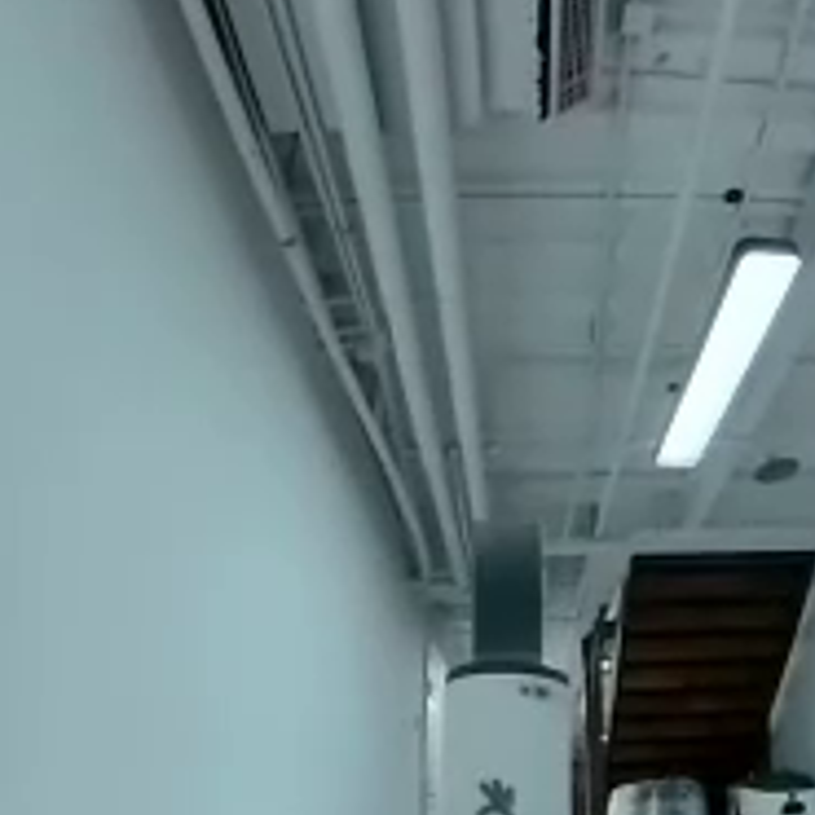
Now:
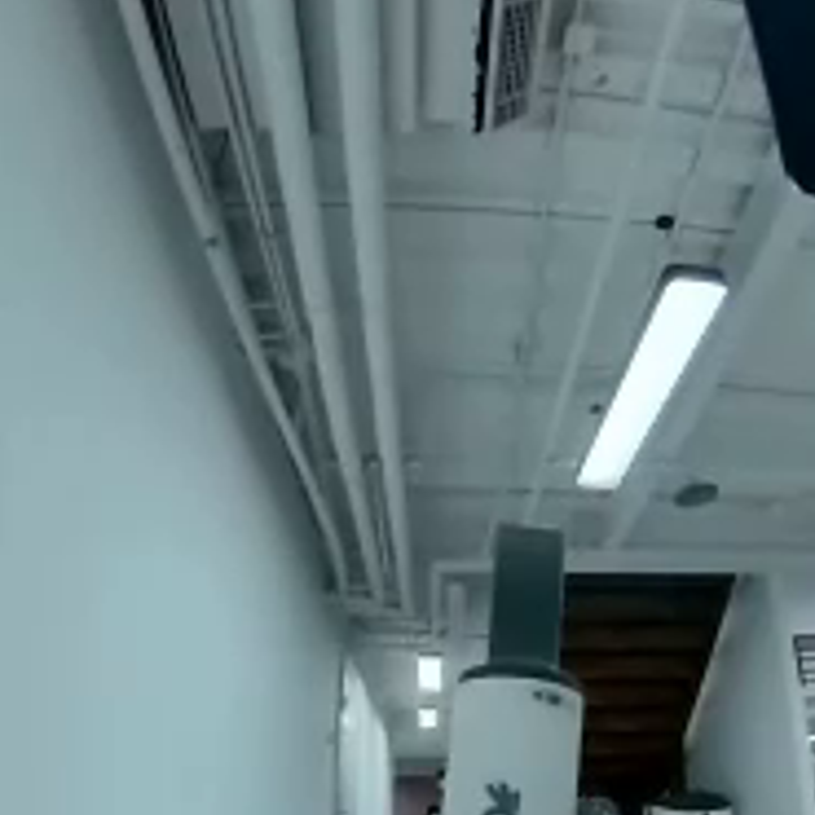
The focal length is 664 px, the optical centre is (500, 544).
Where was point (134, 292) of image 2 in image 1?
[218, 294]
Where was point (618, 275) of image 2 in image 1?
[690, 252]
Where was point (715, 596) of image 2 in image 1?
[799, 574]
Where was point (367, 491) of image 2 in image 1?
[448, 478]
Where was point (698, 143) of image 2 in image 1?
[764, 114]
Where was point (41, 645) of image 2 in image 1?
[147, 634]
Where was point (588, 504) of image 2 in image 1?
[667, 483]
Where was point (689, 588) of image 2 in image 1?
[772, 565]
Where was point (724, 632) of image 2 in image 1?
[809, 609]
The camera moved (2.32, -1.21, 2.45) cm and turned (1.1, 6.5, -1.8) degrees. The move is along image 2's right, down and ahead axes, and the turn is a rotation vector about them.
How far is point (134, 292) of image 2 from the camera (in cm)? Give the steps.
Match in image 1: (218, 294)
Lens distortion: too large to triangulate
Depth by eye ~ 136.0 cm
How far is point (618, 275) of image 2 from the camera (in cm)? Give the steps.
Match in image 1: (690, 252)
Lens distortion: too large to triangulate
Depth by eye ~ 217.7 cm
